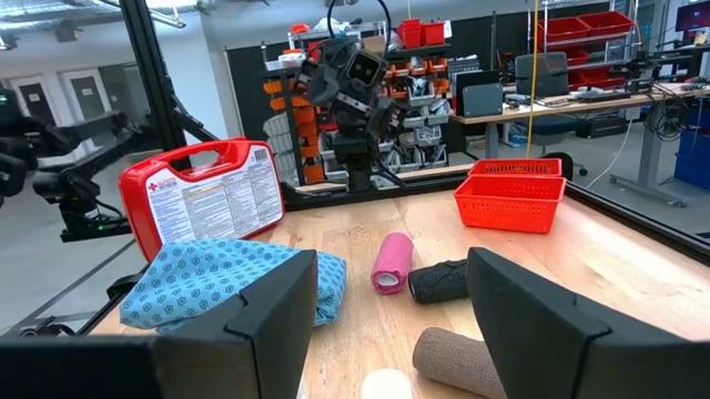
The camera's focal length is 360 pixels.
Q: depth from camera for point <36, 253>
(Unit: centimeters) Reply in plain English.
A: Measured from the camera, point <36, 253> is 303 cm away.
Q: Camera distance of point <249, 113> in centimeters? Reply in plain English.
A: The distance from the camera to point <249, 113> is 401 cm.
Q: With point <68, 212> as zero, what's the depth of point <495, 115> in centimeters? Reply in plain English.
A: The camera's distance to point <495, 115> is greater than its distance to point <68, 212> by 143 cm.
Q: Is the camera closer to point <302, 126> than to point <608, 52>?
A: yes
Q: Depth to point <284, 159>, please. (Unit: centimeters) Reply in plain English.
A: Relative to the camera, point <284, 159> sits at a depth of 297 cm.
